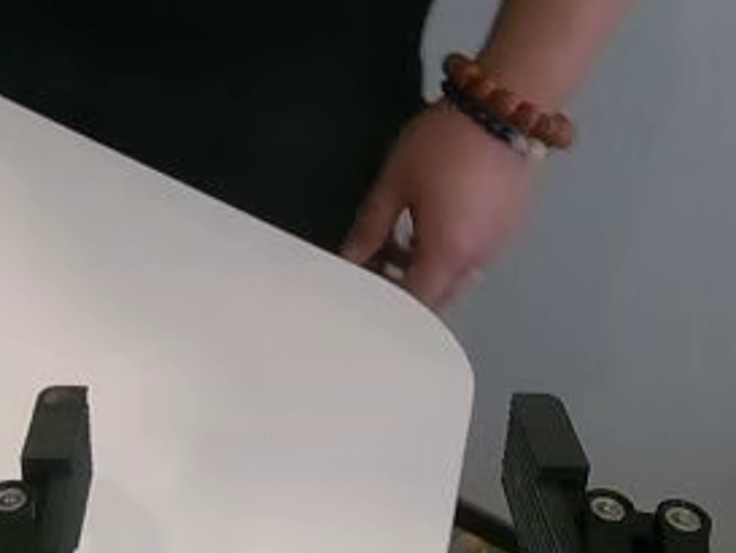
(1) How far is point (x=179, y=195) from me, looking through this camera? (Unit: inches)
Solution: roughly 16.5 in
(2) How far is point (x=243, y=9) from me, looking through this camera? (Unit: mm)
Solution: roughly 498 mm
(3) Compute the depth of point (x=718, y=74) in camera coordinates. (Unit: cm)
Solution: roughly 121.7 cm
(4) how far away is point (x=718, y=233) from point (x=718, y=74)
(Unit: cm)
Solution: roughly 18.7 cm
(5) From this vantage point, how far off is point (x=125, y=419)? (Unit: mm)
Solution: roughly 311 mm
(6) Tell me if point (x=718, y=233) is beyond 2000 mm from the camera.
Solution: no
